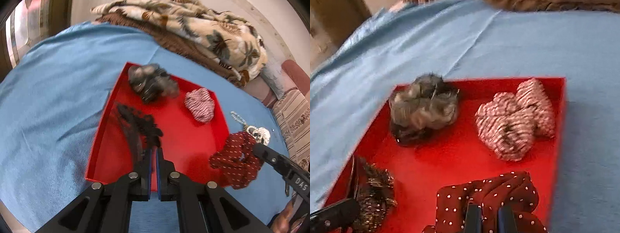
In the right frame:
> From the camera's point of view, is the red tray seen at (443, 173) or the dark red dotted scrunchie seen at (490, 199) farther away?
red tray
